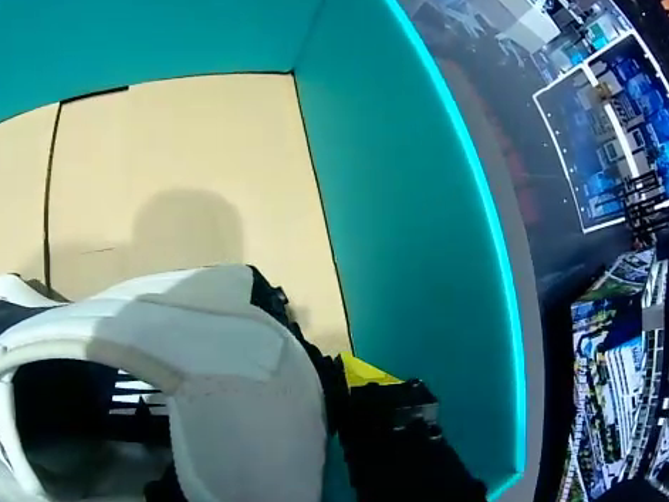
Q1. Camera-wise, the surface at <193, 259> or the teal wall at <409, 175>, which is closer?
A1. the teal wall at <409, 175>

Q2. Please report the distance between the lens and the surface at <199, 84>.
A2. 0.200 metres

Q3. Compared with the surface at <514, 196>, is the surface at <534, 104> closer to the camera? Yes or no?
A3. no

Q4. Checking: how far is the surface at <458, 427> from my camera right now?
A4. 0.116 metres

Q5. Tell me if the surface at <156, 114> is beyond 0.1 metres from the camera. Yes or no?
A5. yes

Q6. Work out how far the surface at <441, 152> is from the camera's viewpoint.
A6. 0.110 metres

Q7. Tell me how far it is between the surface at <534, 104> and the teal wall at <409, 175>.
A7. 0.577 metres

